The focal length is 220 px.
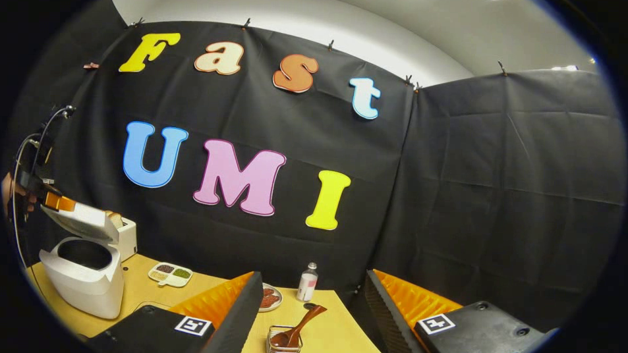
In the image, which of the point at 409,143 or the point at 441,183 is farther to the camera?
the point at 409,143

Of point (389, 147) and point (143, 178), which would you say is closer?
point (143, 178)

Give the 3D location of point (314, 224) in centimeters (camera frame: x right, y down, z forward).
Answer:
(0.3, 24.9, 95.0)

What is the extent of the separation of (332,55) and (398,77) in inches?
18.74

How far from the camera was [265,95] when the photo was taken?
0.91m

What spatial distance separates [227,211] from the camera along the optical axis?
839 millimetres

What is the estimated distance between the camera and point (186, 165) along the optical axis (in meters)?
0.79

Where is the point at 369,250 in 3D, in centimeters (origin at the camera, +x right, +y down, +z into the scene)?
(29.9, 45.4, 105.3)

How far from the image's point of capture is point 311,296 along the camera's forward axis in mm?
680

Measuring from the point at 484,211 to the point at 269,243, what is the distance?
0.94 meters

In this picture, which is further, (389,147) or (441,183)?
(389,147)

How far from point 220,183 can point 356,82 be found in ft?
3.01

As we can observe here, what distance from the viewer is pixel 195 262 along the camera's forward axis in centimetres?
78.1

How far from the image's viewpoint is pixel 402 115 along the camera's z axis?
3.806 feet

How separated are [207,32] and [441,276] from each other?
1.80 metres

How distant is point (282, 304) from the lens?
24.67 inches

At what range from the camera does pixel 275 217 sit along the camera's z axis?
898mm
